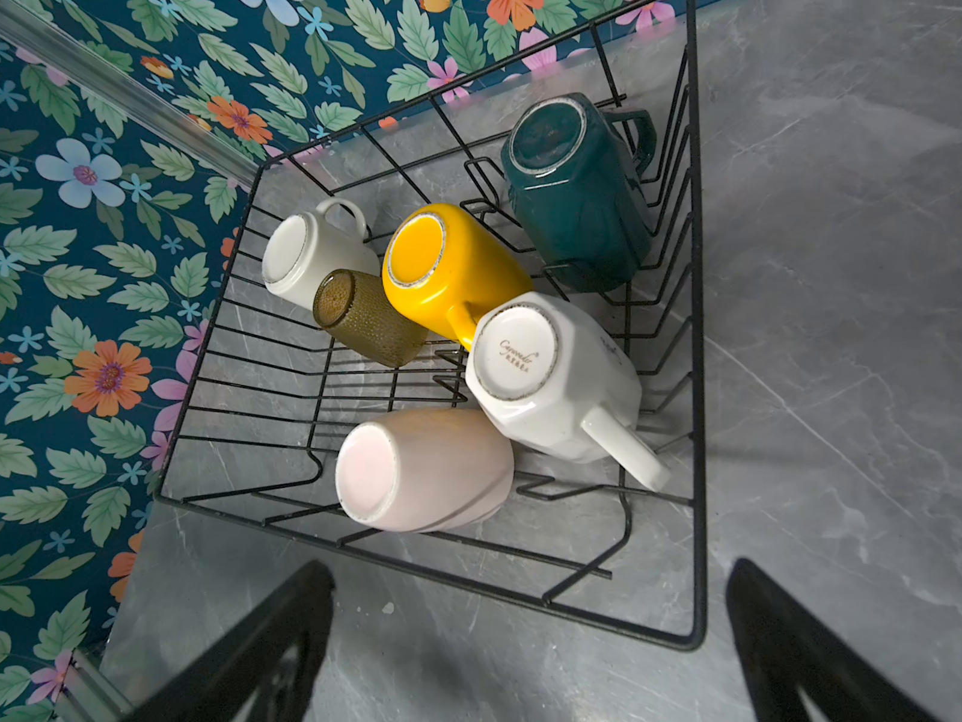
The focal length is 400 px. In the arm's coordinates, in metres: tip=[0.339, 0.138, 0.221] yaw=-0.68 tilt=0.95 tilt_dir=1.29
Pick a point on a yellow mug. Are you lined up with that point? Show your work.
Yellow mug: at (451, 274)
Spot straight below the gripper: (669, 549)
Error right in the picture: about -0.091 m
Error up in the picture: about 0.149 m
Picture right, in the arm's axes = (cos(yaw), sin(yaw)) = (cos(-0.68), sin(-0.68)) = (0.778, -0.629)
Picture up, in the arm's axes = (-sin(yaw), cos(yaw)) = (0.629, 0.778)
Move = error right * picture right + error up * picture up = -0.091 * (0.778, -0.629) + 0.149 * (0.629, 0.778) = (0.023, 0.173) m
Goal = tip + move = (0.339, 0.138) + (0.023, 0.173) = (0.362, 0.311) m
Distance to move = sqrt(0.023^2 + 0.173^2) = 0.175 m
Lined up (within 0.02 m)? 0.175 >= 0.02, so no
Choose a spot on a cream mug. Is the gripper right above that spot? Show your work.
Cream mug: at (423, 472)
Spot straight below the gripper: (669, 549)
Error right in the picture: about -0.113 m
Error up in the picture: about 0.038 m
Picture right, in the arm's axes = (cos(yaw), sin(yaw)) = (cos(-0.68), sin(-0.68)) = (0.778, -0.629)
Picture up, in the arm's axes = (-sin(yaw), cos(yaw)) = (0.629, 0.778)
Move = error right * picture right + error up * picture up = -0.113 * (0.778, -0.629) + 0.038 * (0.629, 0.778) = (-0.064, 0.101) m
Goal = tip + move = (0.339, 0.138) + (-0.064, 0.101) = (0.275, 0.239) m
Distance to move = sqrt((-0.064)^2 + 0.101^2) = 0.120 m
Lined up (within 0.02 m)? 0.120 >= 0.02, so no
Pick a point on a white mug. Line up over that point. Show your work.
White mug: at (311, 246)
Spot straight below the gripper: (669, 549)
Error right in the picture: about -0.271 m
Error up in the picture: about 0.238 m
Picture right, in the arm's axes = (cos(yaw), sin(yaw)) = (cos(-0.68), sin(-0.68)) = (0.778, -0.629)
Picture up, in the arm's axes = (-sin(yaw), cos(yaw)) = (0.629, 0.778)
Move = error right * picture right + error up * picture up = -0.271 * (0.778, -0.629) + 0.238 * (0.629, 0.778) = (-0.061, 0.356) m
Goal = tip + move = (0.339, 0.138) + (-0.061, 0.356) = (0.278, 0.494) m
Distance to move = sqrt((-0.061)^2 + 0.356^2) = 0.361 m
Lined up before moving (within 0.02 m)? 0.361 >= 0.02, so no
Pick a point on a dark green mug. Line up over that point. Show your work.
Dark green mug: at (572, 166)
Spot straight below the gripper: (669, 549)
Error right in the picture: about -0.003 m
Error up in the picture: about 0.177 m
Picture right, in the arm's axes = (cos(yaw), sin(yaw)) = (cos(-0.68), sin(-0.68)) = (0.778, -0.629)
Picture up, in the arm's axes = (-sin(yaw), cos(yaw)) = (0.629, 0.778)
Move = error right * picture right + error up * picture up = -0.003 * (0.778, -0.629) + 0.177 * (0.629, 0.778) = (0.109, 0.140) m
Goal = tip + move = (0.339, 0.138) + (0.109, 0.140) = (0.448, 0.278) m
Distance to move = sqrt(0.109^2 + 0.140^2) = 0.177 m
Lined up before moving (within 0.02 m)? 0.177 >= 0.02, so no
